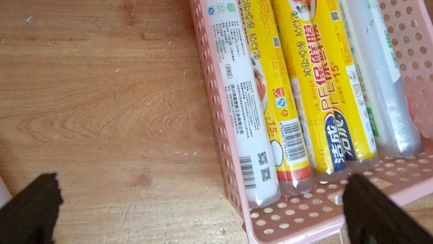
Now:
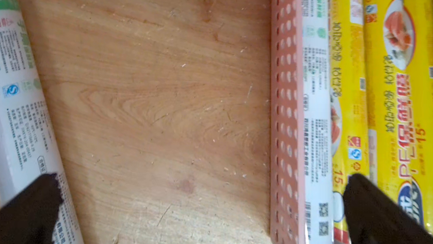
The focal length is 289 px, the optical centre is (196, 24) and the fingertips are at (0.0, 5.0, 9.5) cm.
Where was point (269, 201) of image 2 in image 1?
[221, 168]
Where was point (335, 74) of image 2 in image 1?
[252, 40]
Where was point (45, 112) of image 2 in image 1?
out of view
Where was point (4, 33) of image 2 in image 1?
out of view
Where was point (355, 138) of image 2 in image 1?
[279, 89]
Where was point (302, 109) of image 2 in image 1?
[224, 77]
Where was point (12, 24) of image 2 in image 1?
out of view
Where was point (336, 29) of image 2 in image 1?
[245, 0]
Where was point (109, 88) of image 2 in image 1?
[47, 112]
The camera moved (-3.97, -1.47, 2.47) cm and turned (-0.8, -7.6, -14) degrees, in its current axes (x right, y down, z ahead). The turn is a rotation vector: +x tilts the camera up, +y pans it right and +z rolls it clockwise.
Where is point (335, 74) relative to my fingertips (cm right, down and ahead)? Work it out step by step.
In image 1: (252, 40)
Lens distortion: small
Corrected for the turn = (252, 40) rotated by (0.8, 7.6, 14) degrees = (287, 55)
Shift in x = 287 - 335 = -48 px
Pixels from centre = 287 - 196 = 91 px
Depth = (focal length * move right - pixels from centre * move ahead) / shift = (289 * (-3.97) - 91 * 2.47) / (-48) = (-1147.33 - 224.77) / (-48) = -1372.1 / (-48) = 28.6 cm
Right of the camera: about 13.8 cm
Down from the camera: about 4.7 cm
Offset = (right, down, depth) - fingertips = (13.8, 4.7, 28.6) - (0.0, 5.0, 9.5) = (13.8, -0.3, 19.1) cm
Is that point where the fingertips would close? no
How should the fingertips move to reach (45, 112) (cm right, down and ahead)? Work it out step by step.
In image 1: out of view, so can't triangulate
Depth: about 25.4 cm
Right of the camera: about -13.3 cm
Down from the camera: about 7.3 cm
Offset = (right, down, depth) - fingertips = (-13.3, 7.3, 25.4) - (0.0, 5.0, 9.5) = (-13.3, 2.3, 15.9) cm
Is that point where the fingertips would close? no
